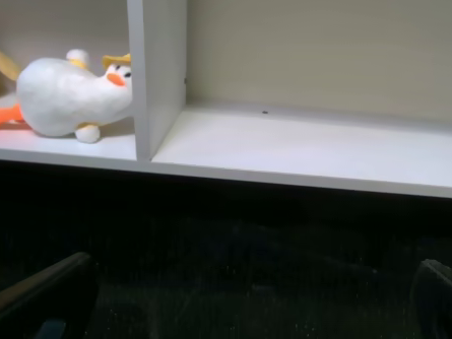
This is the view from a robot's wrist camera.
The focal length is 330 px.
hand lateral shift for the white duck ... left by 6.8 inches
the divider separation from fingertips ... 9.5 inches
